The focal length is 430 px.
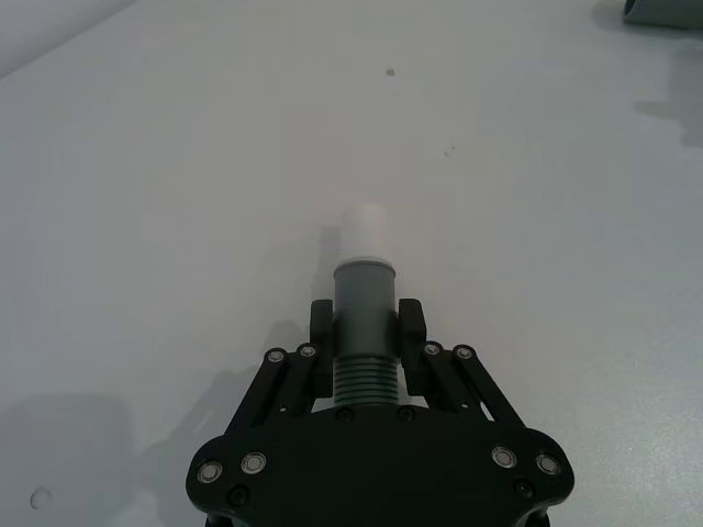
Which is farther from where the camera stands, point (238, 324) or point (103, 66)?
point (103, 66)

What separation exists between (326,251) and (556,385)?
11.2 cm

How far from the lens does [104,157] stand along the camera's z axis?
24.0 cm

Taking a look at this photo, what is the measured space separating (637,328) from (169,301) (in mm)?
202

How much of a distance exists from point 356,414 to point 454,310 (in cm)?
8.9

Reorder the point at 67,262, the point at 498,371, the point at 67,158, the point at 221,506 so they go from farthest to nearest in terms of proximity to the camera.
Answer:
the point at 67,158 > the point at 67,262 > the point at 498,371 > the point at 221,506

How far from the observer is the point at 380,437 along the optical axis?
104mm

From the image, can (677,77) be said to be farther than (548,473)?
Yes

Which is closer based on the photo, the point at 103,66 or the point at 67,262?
the point at 67,262

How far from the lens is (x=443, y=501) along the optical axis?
0.289ft

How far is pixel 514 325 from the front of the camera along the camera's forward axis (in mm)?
181

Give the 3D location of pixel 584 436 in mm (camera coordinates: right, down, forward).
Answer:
(87, 64, 160)

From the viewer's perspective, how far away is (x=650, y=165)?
0.21 meters

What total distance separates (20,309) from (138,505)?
0.11 m

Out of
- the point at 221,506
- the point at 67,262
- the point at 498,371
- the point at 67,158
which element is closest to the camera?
the point at 221,506

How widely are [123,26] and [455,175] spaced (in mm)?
252

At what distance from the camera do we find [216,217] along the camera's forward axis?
21.6cm

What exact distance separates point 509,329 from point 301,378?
93 mm

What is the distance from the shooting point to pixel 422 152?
0.23 metres

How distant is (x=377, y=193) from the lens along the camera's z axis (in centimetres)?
21.6

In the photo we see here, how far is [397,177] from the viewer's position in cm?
21.9

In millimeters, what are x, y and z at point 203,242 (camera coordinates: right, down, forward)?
(-71, -11, 210)

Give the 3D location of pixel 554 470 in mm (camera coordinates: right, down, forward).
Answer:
(46, 46, 96)
